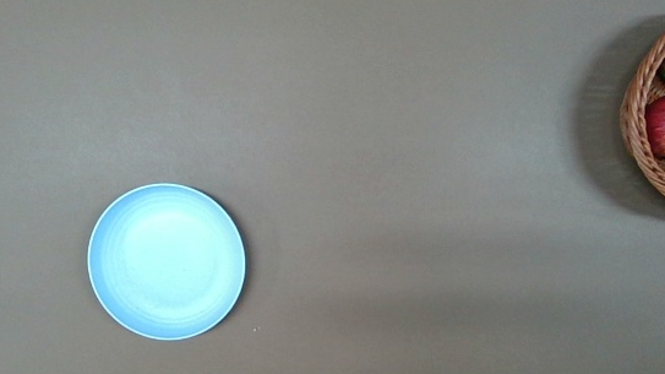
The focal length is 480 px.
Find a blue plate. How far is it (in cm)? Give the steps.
Position in the image: (168, 261)
Edge pixels: (141, 186), (191, 336)
Size in the image = √((191 − 141)² + (336 − 186)²) = 158 px
True size ≈ 20.0 cm
Distance from the camera = focal length × true size / size in the image = 480 × 20.0 / 158 = 60.8 cm
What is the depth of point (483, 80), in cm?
59.6
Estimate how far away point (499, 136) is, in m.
0.604
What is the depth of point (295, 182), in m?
0.610
